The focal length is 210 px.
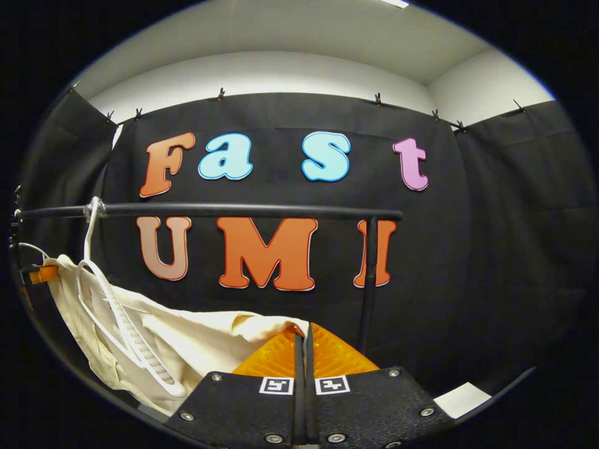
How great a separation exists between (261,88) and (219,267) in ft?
3.742

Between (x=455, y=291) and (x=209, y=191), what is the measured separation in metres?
1.331

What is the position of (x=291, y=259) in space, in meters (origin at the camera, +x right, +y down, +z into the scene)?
(-0.030, 0.152, 0.746)

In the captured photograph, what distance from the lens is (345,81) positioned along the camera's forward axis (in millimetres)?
993

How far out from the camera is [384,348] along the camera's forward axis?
0.709 meters

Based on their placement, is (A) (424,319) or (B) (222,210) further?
(A) (424,319)

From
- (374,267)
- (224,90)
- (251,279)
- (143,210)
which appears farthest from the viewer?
(224,90)

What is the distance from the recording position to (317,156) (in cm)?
83.3

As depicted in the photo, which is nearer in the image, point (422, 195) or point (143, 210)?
point (143, 210)

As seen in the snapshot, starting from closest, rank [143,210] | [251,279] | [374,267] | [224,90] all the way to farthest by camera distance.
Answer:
[143,210]
[374,267]
[251,279]
[224,90]

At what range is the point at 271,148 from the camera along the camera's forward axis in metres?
0.836

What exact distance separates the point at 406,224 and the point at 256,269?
67.2cm

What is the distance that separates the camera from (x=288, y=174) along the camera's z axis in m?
0.819

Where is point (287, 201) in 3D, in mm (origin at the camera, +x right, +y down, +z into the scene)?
(-49, -107, 794)

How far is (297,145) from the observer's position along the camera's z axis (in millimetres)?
840

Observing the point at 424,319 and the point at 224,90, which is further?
the point at 224,90

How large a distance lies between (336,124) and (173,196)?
2.852ft

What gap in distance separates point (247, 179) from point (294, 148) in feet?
0.862

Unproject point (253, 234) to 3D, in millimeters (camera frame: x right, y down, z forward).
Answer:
(-176, 42, 752)

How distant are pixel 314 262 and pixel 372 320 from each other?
40.4 cm

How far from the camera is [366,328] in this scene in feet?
0.989

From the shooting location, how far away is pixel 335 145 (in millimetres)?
843

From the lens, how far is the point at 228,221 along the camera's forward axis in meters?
0.755
